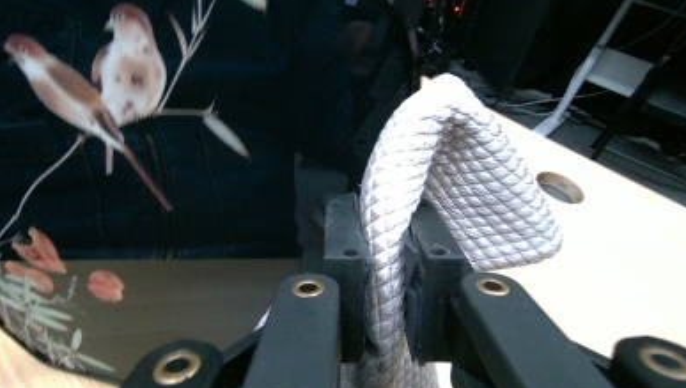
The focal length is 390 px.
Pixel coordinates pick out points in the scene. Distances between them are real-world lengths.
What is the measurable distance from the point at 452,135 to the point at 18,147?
0.14 meters

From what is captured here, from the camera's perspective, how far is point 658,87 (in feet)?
4.28

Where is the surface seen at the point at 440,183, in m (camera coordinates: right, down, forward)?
(0.027, -0.003, 0.107)

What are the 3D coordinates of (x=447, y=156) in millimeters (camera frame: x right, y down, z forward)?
(27, -10, 100)

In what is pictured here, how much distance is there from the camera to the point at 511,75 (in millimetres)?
1665

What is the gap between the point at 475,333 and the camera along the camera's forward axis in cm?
6.1

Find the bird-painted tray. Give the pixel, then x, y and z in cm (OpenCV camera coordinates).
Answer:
[101,119], at (-7.5, -2.3, 11.9)

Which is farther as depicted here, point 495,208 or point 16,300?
point 16,300

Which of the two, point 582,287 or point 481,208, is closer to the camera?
point 481,208

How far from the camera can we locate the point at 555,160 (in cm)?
43.5

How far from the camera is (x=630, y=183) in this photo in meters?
0.42

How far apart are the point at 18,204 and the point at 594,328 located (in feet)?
1.13

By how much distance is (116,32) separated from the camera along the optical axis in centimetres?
10.5

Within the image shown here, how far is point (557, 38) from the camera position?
176.8 cm

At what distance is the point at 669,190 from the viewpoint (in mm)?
1550

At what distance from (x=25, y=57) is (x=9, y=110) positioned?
0.02m

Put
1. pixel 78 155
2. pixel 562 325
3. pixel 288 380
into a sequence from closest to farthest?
pixel 288 380, pixel 78 155, pixel 562 325

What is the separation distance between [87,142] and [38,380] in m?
0.16

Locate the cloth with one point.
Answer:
[438,199]
